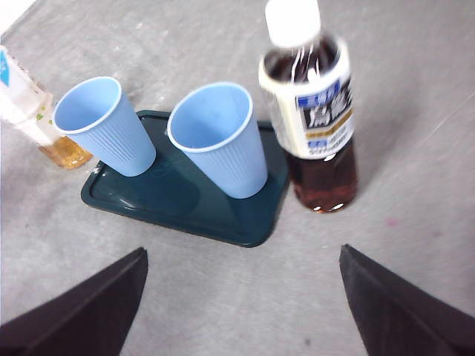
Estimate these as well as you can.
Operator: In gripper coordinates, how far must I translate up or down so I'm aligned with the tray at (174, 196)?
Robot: For the arm to point straight at the tray at (174, 196), its up/down shift in gripper coordinates is 9.4 cm down.
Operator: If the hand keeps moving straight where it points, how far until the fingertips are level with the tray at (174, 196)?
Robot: For the fingertips to be even with the tray at (174, 196), the arm must advance 25.8 cm.
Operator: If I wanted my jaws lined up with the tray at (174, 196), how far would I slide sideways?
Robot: In the left-right direction, the tray at (174, 196) is displaced from the claw by 8.3 cm left.
